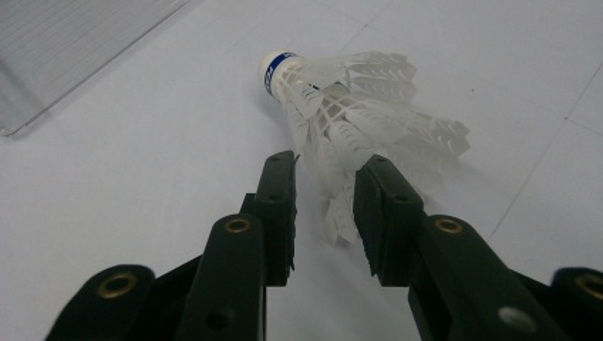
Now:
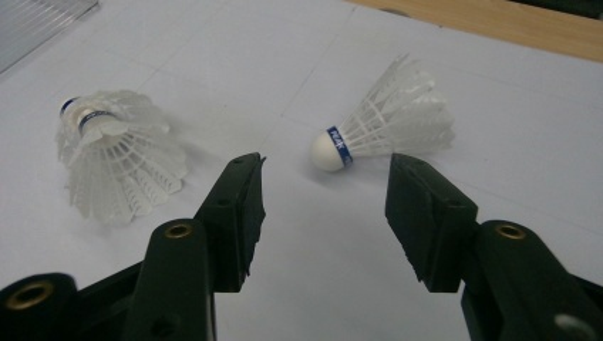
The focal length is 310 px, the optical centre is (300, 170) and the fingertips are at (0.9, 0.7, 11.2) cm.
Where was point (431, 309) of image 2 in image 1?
out of view
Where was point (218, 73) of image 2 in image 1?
[453, 41]
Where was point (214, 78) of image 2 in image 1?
[449, 48]
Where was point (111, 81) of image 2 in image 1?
[306, 35]
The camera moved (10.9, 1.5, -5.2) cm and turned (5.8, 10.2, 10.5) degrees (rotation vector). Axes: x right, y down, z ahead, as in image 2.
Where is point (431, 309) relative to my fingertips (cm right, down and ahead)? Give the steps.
Same point in image 1: out of view, so can't triangulate
Depth by eye ≈ 15.9 cm
Right of the camera = (x - centre x) * depth / focal length = (431 - 300) * 15.9 / 310 = 6.7 cm
Down from the camera = (y - centre y) * depth / focal length = (309 - 170) * 15.9 / 310 = 7.1 cm
Offset = (right, down, depth) - fingertips = (6.7, 7.1, 15.9) - (0.9, 0.7, 11.2) = (5.8, 6.4, 4.7) cm
Between the fingers? no
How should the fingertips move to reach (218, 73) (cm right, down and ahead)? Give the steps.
Same point in image 1: (453, 41)
Lens distortion: small
Corrected for the turn = (453, 41) rotated by (-5.8, -10.2, -10.5) degrees = (365, 65)
Parallax in x = 365 - 218 = 147 px
Pixels from centre = 365 - 300 = 65 px
Depth = (focal length * move right - pixels from centre * move ahead) / parallax = (310 * 10.9 - 65 * (-5.2)) / 147 = (3379 - (-338)) / 147 = 3717 / 147 = 25.3 cm
Right of the camera = (x - centre x) * depth / focal length = (218 - 300) * 25.3 / 310 = -6.7 cm
Down from the camera = (y - centre y) * depth / focal length = (73 - 170) * 25.3 / 310 = -7.9 cm
Offset = (right, down, depth) - fingertips = (-6.7, -7.9, 25.3) - (0.9, 0.7, 11.2) = (-7.6, -8.6, 14.1) cm
Between the fingers? no
